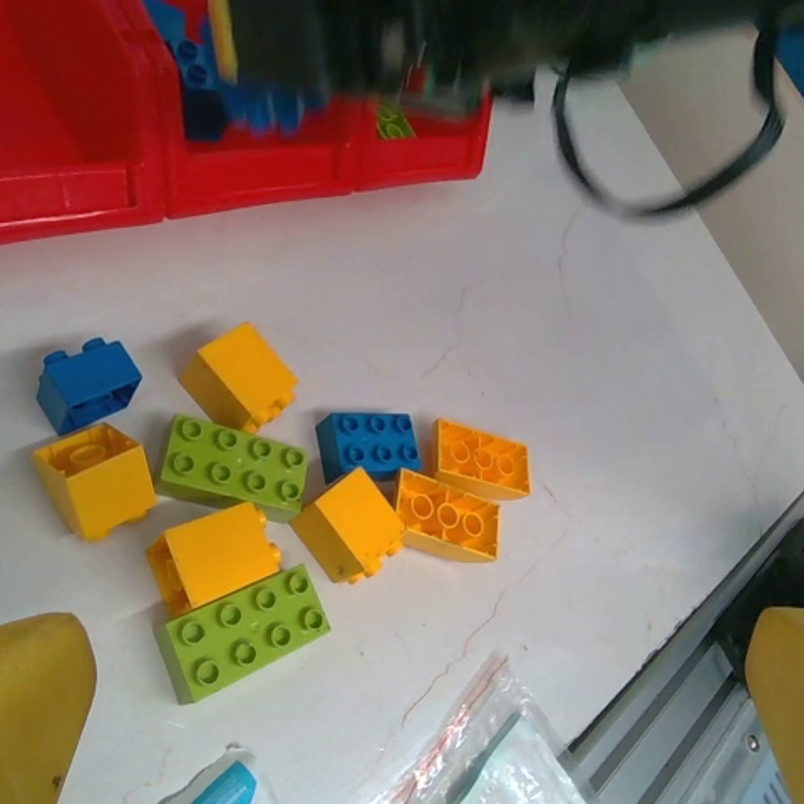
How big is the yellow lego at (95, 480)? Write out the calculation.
Real size ≈ 3.7 cm
Edges: (54, 502), (145, 456)
Size in pixels = √((145 - 54)² + (502 - 456)²) = 102 px
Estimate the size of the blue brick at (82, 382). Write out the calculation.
Real size ≈ 4.1 cm
Edges: (38, 403), (129, 360)
Size in pixels = √((129 - 38)² + (403 - 360)²) = 101 px
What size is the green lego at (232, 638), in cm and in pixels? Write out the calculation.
Real size ≈ 6.4 cm
Edges: (167, 668), (317, 600)
Size in pixels = √((317 - 167)² + (668 - 600)²) = 165 px
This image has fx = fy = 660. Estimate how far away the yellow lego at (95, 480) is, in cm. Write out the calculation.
Depth = focal length × real size / size in pixels = 660 × 3.7 / 102 = 23.9 cm
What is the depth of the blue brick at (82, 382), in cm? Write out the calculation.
Depth = focal length × real size / size in pixels = 660 × 4.1 / 101 = 26.8 cm
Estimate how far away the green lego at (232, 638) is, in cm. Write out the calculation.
Depth = focal length × real size / size in pixels = 660 × 6.4 / 165 = 25.6 cm
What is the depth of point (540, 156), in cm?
58.2
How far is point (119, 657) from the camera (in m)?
0.252
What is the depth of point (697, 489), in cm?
50.8
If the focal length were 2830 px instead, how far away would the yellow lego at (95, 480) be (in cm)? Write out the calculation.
Depth = focal length × real size / size in pixels = 2830 × 3.7 / 102 = 102.7 cm
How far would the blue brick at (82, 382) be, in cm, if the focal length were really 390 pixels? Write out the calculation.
Depth = focal length × real size / size in pixels = 390 × 4.1 / 101 = 15.8 cm
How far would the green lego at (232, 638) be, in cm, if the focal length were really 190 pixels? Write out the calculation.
Depth = focal length × real size / size in pixels = 190 × 6.4 / 165 = 7.4 cm
